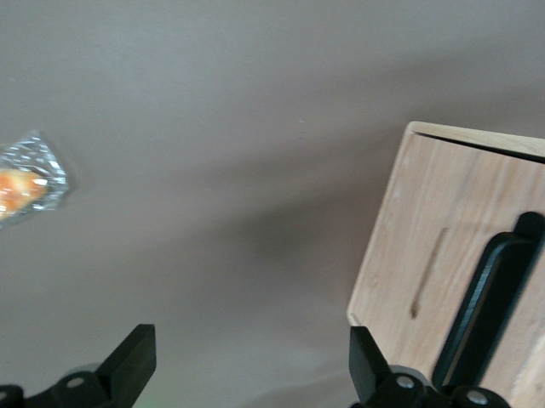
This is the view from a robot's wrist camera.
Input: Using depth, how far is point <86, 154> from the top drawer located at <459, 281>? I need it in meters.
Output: 0.468 m
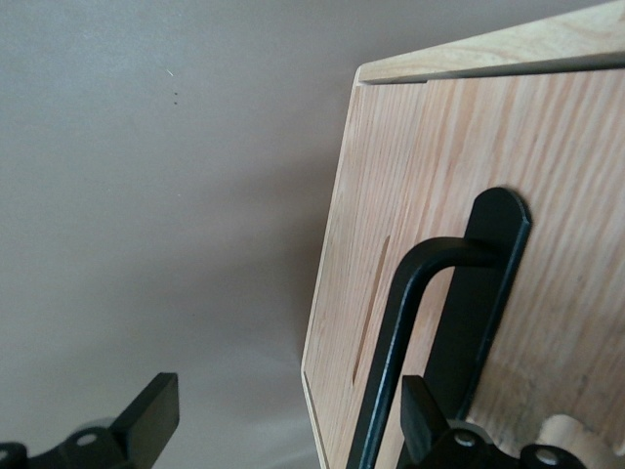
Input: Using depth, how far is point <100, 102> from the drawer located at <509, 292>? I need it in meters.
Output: 0.331 m
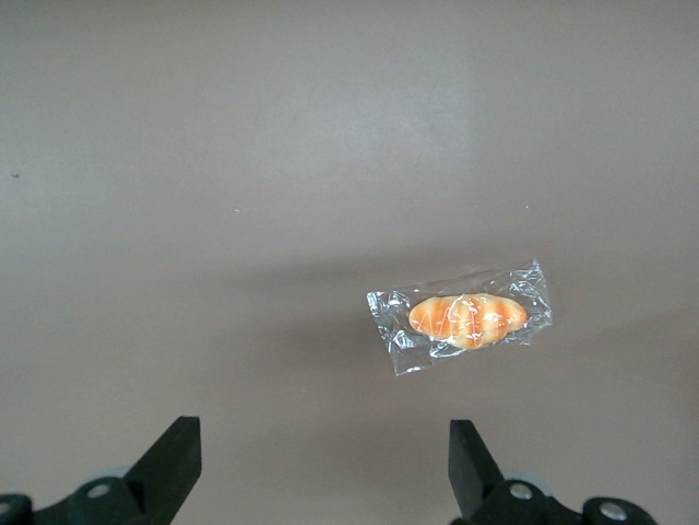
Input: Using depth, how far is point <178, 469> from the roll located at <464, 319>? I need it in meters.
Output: 0.387 m
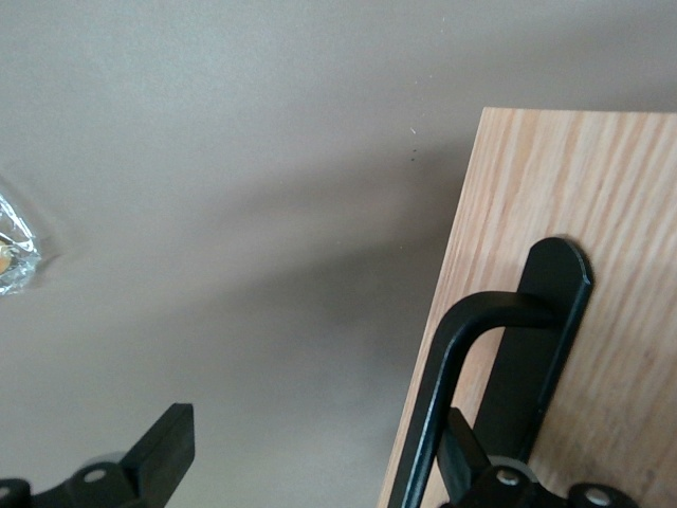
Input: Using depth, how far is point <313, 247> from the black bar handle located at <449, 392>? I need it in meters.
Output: 0.255 m
